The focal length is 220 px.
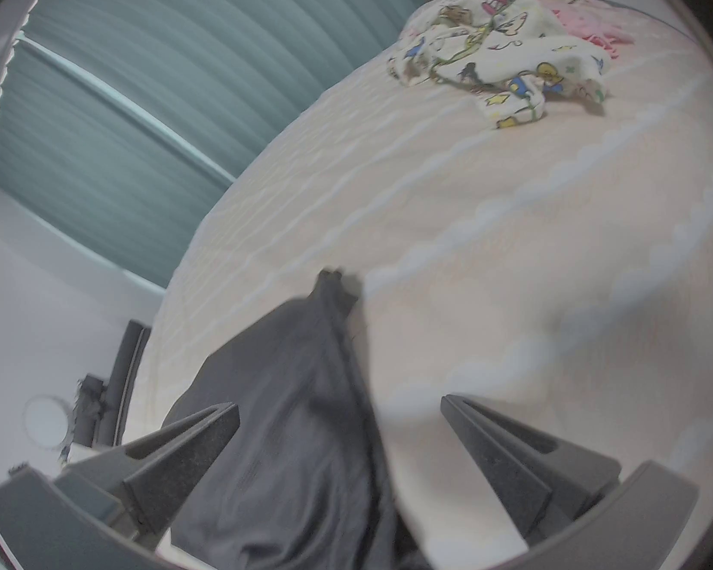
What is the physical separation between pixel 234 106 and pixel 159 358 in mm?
1377

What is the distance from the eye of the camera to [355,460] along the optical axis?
92 millimetres

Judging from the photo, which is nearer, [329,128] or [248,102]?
[329,128]

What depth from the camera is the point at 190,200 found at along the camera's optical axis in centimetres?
133.1

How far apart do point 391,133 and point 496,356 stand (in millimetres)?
260

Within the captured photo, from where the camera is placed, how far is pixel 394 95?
0.304 metres

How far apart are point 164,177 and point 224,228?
1280 millimetres

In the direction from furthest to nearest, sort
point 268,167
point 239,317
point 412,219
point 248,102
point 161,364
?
point 248,102, point 268,167, point 161,364, point 239,317, point 412,219

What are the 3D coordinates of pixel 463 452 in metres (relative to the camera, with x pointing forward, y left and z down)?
(0.076, -0.047, 0.070)

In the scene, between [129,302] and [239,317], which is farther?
[129,302]

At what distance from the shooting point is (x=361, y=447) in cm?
9.5

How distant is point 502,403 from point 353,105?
1.797 feet

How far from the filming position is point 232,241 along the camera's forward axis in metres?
0.425

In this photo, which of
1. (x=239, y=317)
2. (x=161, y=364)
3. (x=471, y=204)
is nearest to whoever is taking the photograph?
(x=471, y=204)

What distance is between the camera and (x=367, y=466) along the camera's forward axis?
0.089m

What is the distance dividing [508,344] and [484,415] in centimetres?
3.5

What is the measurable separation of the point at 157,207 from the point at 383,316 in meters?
2.005

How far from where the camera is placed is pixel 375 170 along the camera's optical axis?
8.48 inches

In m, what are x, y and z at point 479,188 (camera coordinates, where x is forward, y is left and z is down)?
(0.132, -0.082, -0.063)

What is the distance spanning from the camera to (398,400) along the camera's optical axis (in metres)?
0.103

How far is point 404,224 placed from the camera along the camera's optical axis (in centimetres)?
15.7

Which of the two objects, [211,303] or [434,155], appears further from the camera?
[211,303]

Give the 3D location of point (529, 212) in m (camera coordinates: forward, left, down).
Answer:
(0.106, -0.098, -0.041)
